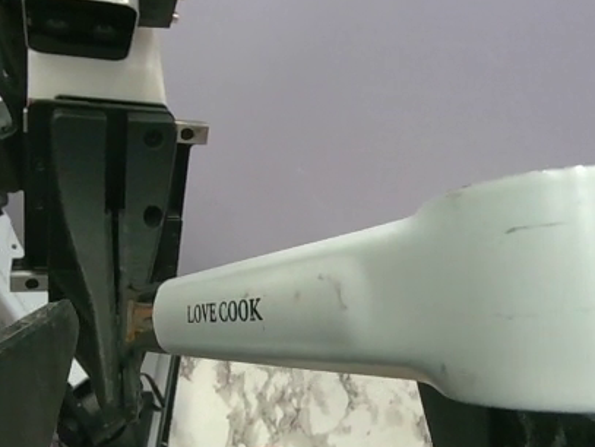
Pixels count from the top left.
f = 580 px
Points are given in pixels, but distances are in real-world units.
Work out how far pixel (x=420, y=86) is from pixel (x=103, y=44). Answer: 55.9 cm
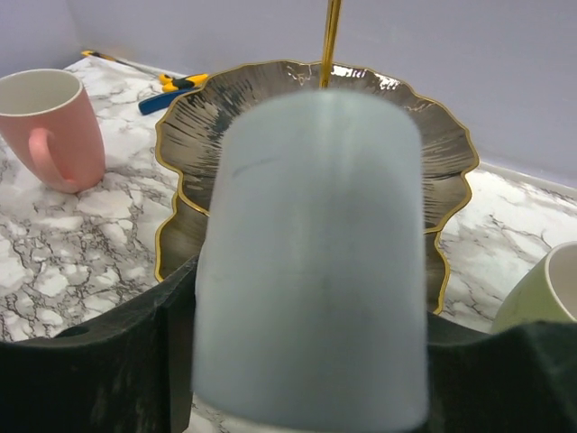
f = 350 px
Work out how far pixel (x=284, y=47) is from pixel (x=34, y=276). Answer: 39.3 cm
